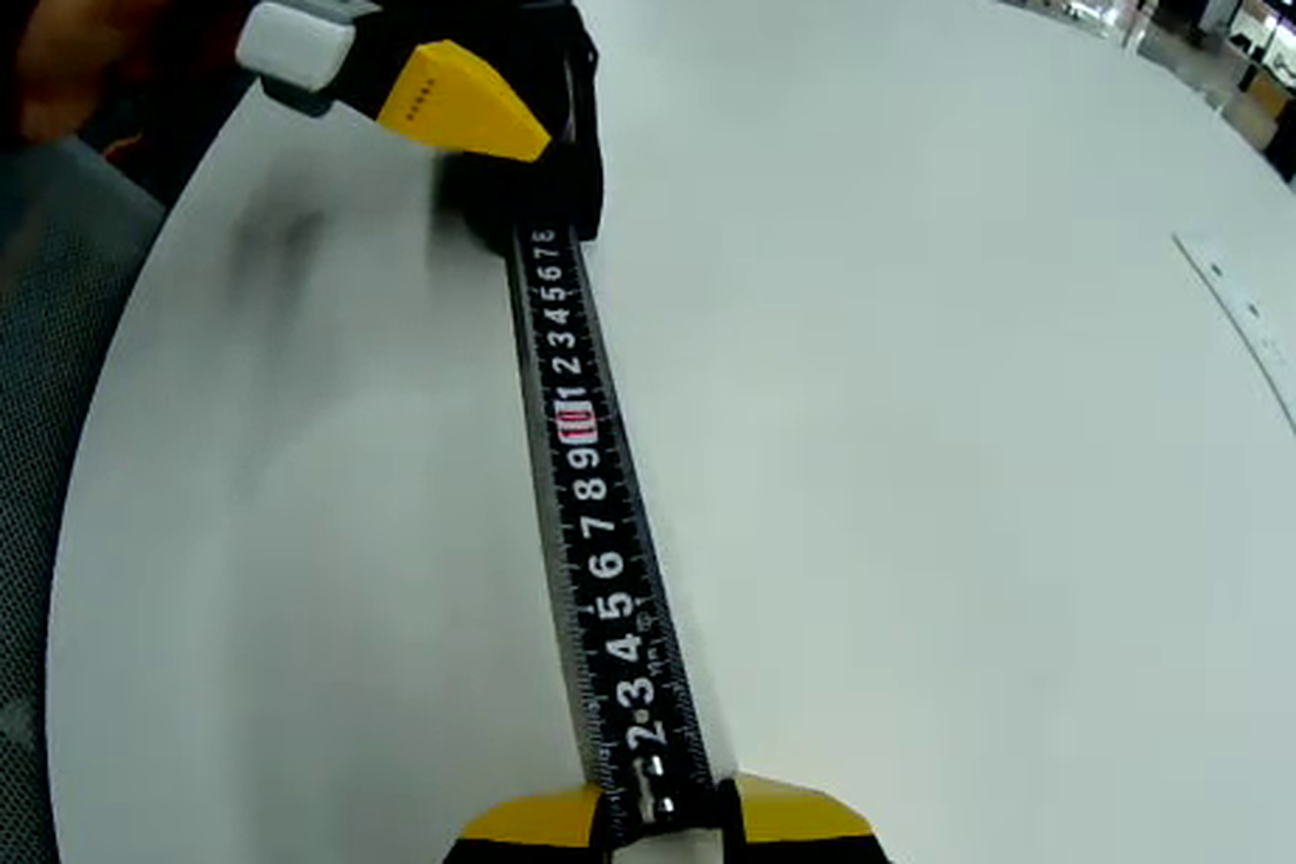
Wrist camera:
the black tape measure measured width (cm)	2.4
